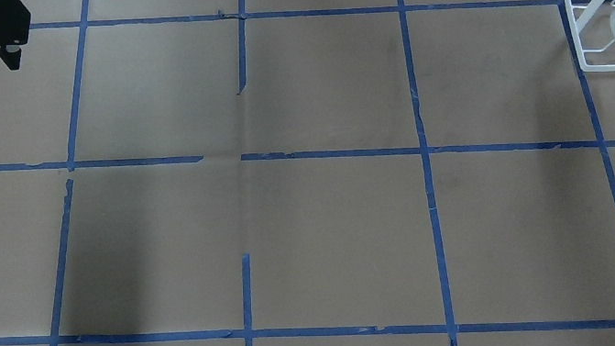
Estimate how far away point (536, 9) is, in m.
0.952
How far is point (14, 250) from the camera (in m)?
0.848
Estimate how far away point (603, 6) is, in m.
0.909
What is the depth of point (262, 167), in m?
0.874
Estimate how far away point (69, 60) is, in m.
0.965
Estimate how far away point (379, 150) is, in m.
0.875
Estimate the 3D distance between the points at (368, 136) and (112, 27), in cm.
42.5
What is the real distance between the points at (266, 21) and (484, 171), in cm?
38.4
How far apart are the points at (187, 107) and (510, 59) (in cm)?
47.0
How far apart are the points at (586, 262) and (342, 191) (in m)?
0.312
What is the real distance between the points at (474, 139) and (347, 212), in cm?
20.6
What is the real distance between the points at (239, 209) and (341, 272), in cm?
15.6
